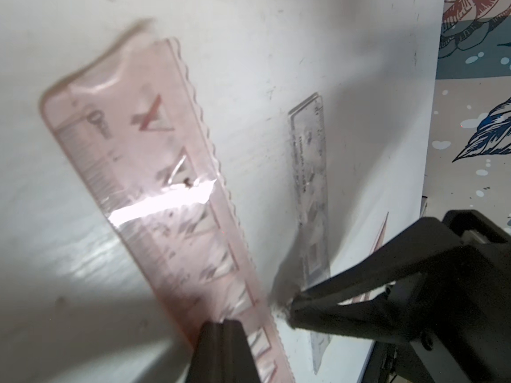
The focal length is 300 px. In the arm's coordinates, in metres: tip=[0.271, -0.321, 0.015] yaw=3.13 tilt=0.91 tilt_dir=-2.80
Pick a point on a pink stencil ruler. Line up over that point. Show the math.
Pink stencil ruler: at (152, 178)
Where the gripper would land: (209, 323)
Gap right in the image ≈ -0.021 m
Gap up in the image ≈ 0.051 m
Image right, in the arm's axes = (cos(yaw), sin(yaw)) = (cos(3.13), sin(3.13)) = (-1.000, 0.012)
Image up, in the arm's axes = (-sin(yaw), cos(yaw)) = (-0.012, -1.000)
Move = gap right × image right + gap up × image up = -0.021 × (-1.000, 0.012) + 0.051 × (-0.012, -1.000) = (0.020, -0.051) m
Goal = tip + move = (0.271, -0.321) + (0.020, -0.051) = (0.291, -0.372) m
Length of the move = √(0.020² + (-0.051)²) = 0.055 m
Lined up already (within 0.02 m)? 0.055 ≥ 0.02, so no
